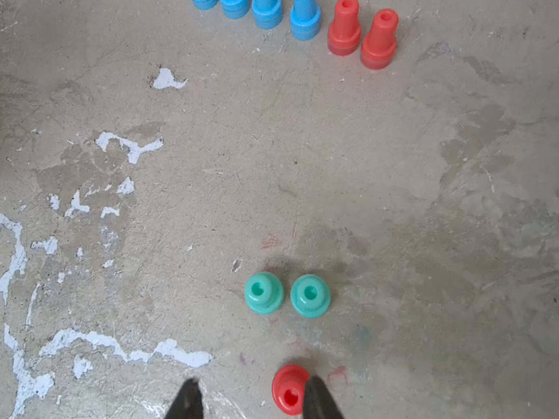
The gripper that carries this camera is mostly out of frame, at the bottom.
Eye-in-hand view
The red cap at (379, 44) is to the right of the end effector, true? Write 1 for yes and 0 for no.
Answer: 1
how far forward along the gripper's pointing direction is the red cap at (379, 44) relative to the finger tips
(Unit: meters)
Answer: 0.221
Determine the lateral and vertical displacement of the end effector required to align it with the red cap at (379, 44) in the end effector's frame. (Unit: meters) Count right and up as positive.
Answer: 0.096, 0.069
